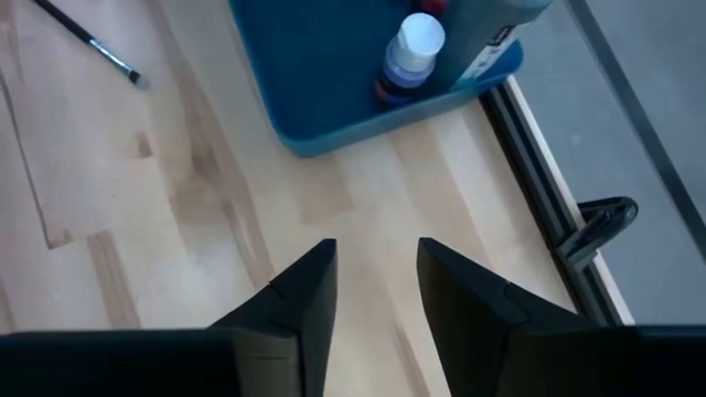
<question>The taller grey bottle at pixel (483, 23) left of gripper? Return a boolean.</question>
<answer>False</answer>
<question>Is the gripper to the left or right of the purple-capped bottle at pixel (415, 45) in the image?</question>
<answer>left</answer>
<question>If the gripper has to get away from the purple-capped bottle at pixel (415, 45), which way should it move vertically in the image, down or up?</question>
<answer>down</answer>
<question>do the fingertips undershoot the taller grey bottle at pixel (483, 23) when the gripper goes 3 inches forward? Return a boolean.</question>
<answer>True</answer>
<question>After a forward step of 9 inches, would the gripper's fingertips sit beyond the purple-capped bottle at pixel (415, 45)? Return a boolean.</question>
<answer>True</answer>
